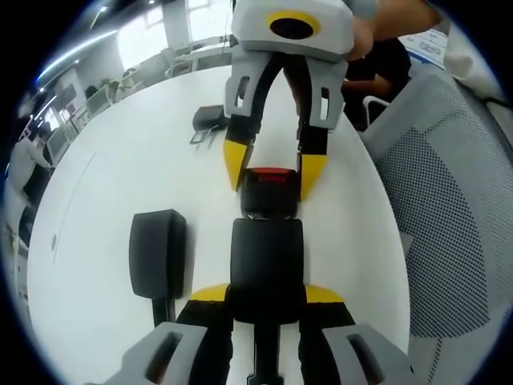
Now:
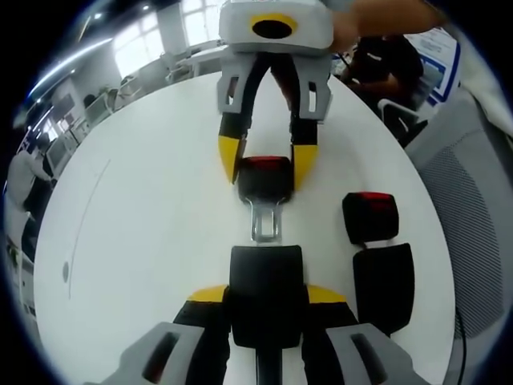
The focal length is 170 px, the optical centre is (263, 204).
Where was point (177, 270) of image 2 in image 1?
[118, 230]
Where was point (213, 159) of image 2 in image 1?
[161, 148]
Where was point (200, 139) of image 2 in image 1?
[158, 133]
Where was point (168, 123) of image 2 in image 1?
[142, 119]
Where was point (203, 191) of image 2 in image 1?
[147, 173]
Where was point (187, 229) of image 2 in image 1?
[130, 201]
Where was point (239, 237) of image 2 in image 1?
[158, 207]
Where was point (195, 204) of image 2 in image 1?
[139, 182]
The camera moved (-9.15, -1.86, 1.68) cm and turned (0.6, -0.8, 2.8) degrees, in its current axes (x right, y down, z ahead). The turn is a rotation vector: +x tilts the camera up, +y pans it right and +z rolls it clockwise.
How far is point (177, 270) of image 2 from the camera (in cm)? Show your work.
Match in image 1: (118, 230)
Lens distortion: too large to triangulate
Depth ≈ 13.2 cm
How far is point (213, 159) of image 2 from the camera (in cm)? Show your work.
Match in image 1: (161, 148)
Lens distortion: too large to triangulate
Depth ≈ 19.8 cm
